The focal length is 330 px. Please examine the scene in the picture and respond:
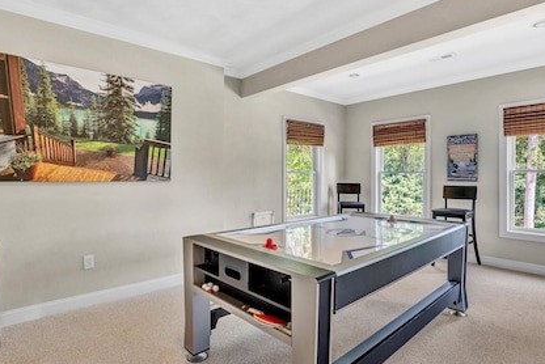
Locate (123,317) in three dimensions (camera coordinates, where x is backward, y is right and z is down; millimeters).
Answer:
(-2567, -1167, 1060)

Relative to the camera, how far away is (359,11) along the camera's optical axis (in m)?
2.60

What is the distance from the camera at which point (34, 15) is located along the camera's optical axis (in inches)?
97.6

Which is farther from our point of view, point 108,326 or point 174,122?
point 174,122

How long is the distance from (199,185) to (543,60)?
12.9 ft

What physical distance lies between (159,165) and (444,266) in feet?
11.4

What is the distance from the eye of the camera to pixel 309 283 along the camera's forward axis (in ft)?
4.12

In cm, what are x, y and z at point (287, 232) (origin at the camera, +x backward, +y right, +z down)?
(-228, 10, 35)

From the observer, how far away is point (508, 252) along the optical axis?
3.98m

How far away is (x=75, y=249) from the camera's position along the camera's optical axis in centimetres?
271

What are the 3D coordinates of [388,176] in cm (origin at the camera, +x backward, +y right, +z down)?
(-516, 177, -9)

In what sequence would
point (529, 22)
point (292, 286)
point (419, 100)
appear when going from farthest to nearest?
point (419, 100) → point (529, 22) → point (292, 286)

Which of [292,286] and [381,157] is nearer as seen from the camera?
[292,286]

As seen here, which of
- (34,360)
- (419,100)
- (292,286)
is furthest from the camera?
(419,100)

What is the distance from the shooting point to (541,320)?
260 cm

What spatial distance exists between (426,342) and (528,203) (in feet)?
8.84

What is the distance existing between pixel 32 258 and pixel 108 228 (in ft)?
1.91

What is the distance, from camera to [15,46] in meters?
2.41

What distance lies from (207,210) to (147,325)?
4.56 ft

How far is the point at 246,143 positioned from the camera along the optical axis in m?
4.14

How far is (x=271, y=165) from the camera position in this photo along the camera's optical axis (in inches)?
175

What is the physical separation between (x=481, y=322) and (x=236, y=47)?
3.18 metres

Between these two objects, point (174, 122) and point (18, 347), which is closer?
point (18, 347)
